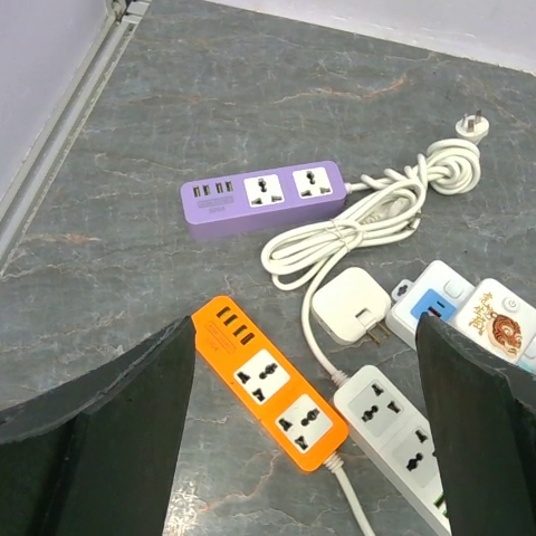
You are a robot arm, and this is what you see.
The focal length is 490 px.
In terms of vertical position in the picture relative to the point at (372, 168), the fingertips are further down.
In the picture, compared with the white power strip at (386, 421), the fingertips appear higher.
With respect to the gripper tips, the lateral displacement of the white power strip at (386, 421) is 2.4 in right.
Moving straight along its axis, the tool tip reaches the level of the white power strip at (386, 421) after 2.8 in.
